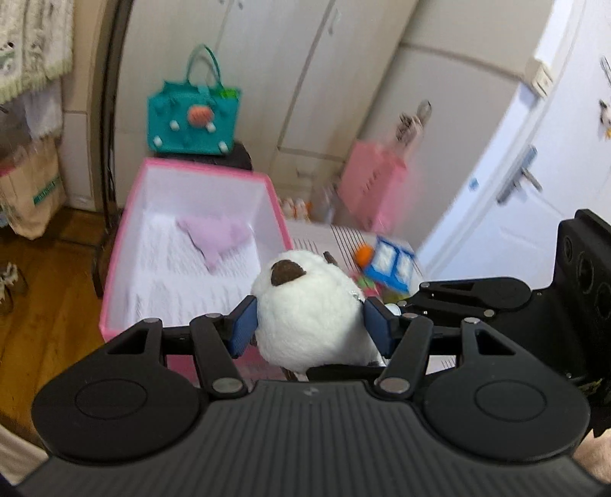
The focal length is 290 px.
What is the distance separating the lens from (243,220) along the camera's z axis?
489 mm

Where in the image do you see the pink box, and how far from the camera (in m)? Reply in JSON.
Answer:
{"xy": [114, 267], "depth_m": 0.236}

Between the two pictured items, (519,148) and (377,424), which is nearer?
(377,424)

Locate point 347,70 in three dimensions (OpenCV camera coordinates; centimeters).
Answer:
(16.3, -68.4, 103.2)

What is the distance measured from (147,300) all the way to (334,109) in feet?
3.541

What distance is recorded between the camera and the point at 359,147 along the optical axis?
3.559 feet

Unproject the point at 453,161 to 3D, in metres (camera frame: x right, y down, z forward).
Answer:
(0.438, -0.227, 0.762)

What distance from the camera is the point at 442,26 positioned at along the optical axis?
78.2cm

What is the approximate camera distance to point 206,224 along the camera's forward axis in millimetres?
437

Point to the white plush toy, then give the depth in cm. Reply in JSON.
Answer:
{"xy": [311, 312], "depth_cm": 13.9}

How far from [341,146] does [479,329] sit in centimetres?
129.2

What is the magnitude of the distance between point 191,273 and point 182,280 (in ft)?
0.059

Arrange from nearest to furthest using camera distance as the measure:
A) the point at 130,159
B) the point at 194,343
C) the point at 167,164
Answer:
the point at 194,343, the point at 167,164, the point at 130,159

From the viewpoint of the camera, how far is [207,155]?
919 millimetres

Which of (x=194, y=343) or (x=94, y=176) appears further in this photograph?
(x=94, y=176)

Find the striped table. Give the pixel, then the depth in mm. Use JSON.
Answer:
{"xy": [336, 235], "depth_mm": 606}

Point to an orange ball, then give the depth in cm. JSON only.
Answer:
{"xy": [363, 253], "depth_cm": 54.3}

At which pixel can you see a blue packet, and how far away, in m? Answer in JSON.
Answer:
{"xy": [391, 265], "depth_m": 0.493}

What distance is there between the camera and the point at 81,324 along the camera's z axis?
0.787m

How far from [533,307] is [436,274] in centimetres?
88.7

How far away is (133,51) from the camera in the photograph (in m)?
0.704

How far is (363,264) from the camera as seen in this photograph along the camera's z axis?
0.534 meters
